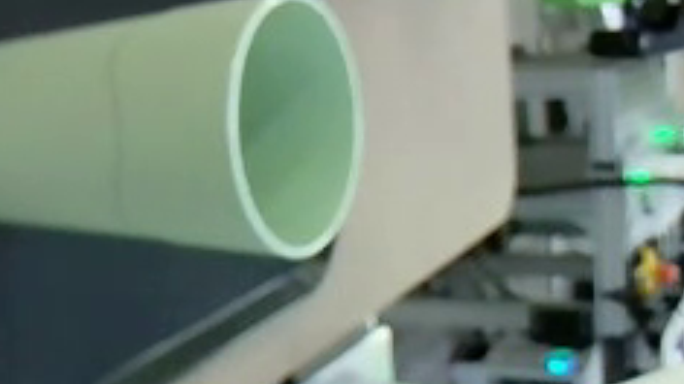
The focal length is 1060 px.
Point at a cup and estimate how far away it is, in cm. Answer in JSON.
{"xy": [196, 123], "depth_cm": 30.8}
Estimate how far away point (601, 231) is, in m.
2.210
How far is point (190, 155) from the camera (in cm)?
31.2
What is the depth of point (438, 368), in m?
3.081
